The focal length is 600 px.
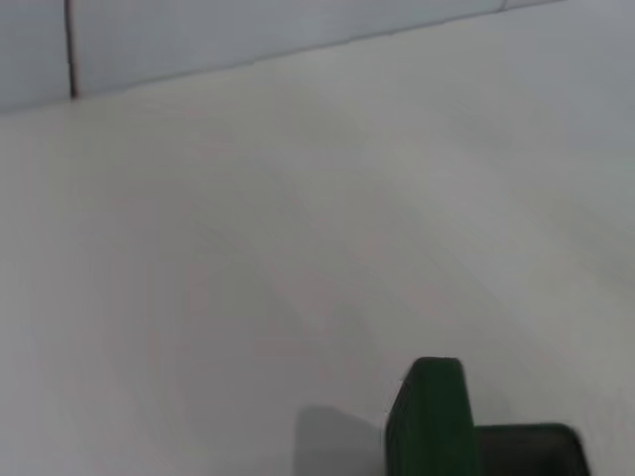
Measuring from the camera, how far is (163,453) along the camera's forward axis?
10.32 inches

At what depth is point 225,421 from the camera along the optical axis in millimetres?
275

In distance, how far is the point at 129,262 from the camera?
0.319 meters

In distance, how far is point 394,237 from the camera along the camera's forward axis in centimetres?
36.5

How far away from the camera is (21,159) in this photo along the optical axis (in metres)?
0.349

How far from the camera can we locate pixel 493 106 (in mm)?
476

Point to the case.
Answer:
[428, 416]

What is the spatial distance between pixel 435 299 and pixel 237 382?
122 mm

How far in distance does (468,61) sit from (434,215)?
0.192m

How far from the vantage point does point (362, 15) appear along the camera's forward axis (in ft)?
1.540

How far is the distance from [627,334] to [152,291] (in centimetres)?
26.9

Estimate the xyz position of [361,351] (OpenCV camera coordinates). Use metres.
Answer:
(0.026, 0.057, 0.310)

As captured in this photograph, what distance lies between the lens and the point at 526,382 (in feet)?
1.038

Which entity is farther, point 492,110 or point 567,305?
point 492,110

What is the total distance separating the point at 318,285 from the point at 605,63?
39.7cm

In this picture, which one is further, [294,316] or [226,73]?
[226,73]

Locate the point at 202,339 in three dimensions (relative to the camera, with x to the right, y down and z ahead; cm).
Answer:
(-5.3, 4.9, 29.9)
